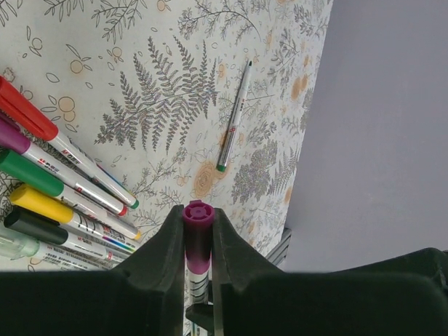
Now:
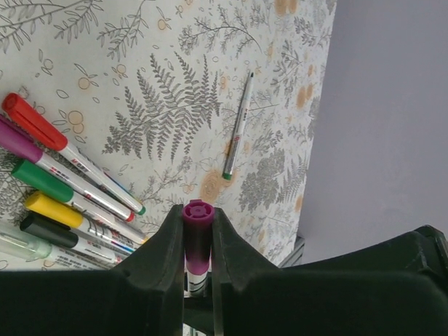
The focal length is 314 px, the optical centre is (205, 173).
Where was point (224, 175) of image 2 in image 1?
[218, 167]
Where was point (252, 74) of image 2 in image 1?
[250, 63]
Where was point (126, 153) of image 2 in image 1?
[120, 143]
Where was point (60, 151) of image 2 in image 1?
[50, 141]
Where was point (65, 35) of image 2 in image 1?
[56, 11]
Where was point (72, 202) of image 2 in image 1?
[62, 196]
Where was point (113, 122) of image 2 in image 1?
[107, 110]
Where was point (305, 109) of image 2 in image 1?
[299, 100]
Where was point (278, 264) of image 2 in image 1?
[268, 257]
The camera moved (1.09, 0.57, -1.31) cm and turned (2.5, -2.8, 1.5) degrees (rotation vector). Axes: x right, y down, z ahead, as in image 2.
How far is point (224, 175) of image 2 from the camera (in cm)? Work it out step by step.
Match in image 1: (218, 167)
Lens distortion: small
Corrected for the turn = (218, 167) rotated by (-2.5, 2.8, -1.5) degrees = (233, 180)
Parallax in x = 233 - 224 = 9 px, too small to triangulate
Estimated depth ≈ 39.0 cm
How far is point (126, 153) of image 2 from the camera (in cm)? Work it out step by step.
Match in image 1: (120, 143)
Lens distortion: small
Corrected for the turn = (120, 143) rotated by (-2.5, 2.8, -1.5) degrees = (136, 159)
Parallax in x = 136 - 126 = 10 px
Pixels from centre = 136 - 205 = -69 px
Depth = (focal length · move right - pixels from centre · move ahead) / parallax = (314 · 1.09 - (-69) · (-1.31)) / 10 = (342.26 - 90.39) / 10 = 251.87 / 10 = 25.2 cm
